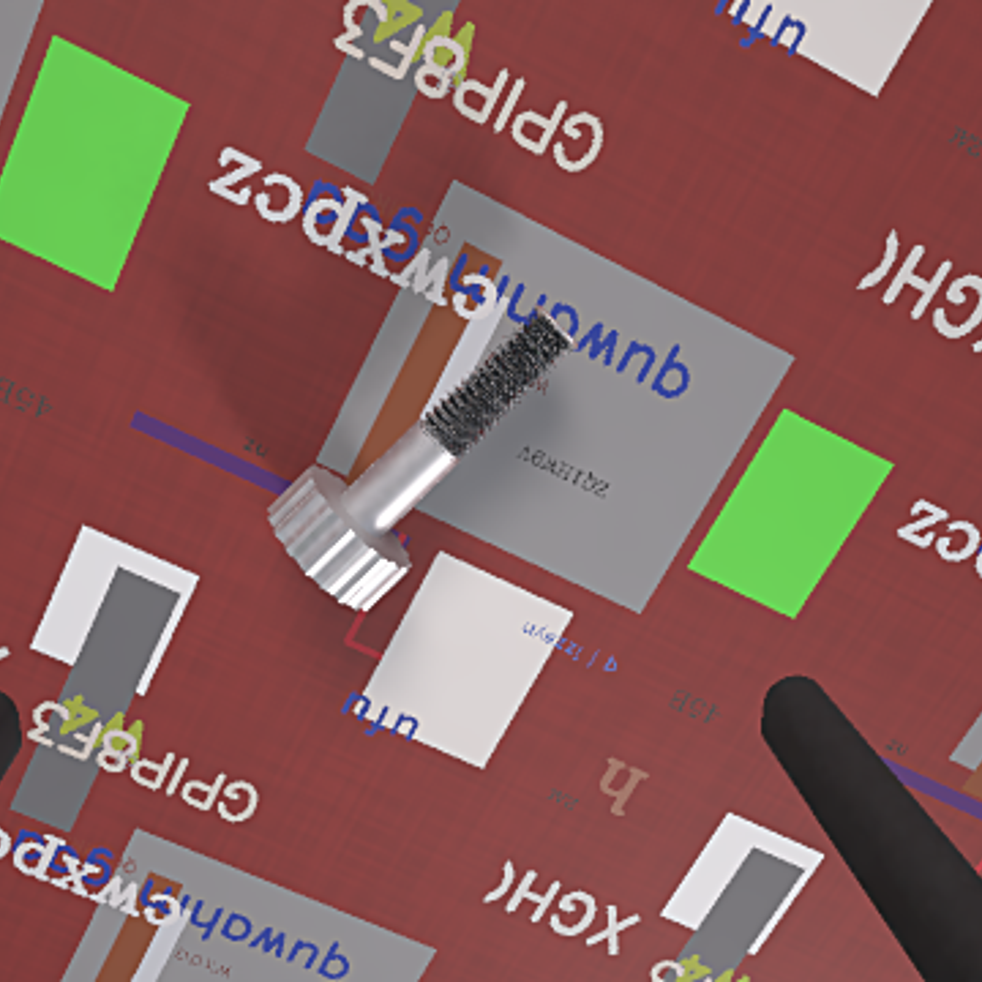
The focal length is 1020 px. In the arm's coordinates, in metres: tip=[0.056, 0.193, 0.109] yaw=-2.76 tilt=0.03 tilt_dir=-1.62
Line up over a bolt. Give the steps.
Bolt: pixel (361, 514)
Where the gripper would land: (380, 471)
Gap right in the image ~ -0.005 m
Gap up in the image ~ -0.011 m
Image right, in the arm's axes = (cos(yaw), sin(yaw)) = (cos(-2.76), sin(-2.76)) = (-0.928, -0.372)
Image up, in the arm's axes = (-sin(yaw), cos(yaw)) = (0.372, -0.928)
Move = gap right * image right + gap up * image up = -0.005 * (-0.928, -0.372) + (-0.011) * (0.372, -0.928) = (0.001, 0.012) m
Goal = tip + move = (0.056, 0.193) + (0.001, 0.012) = (0.057, 0.205) m
Distance to move = sqrt(0.001**2 + 0.012**2) = 0.012 m
Lined up already (within 0.02 m)? 0.012 < 0.02, so yes
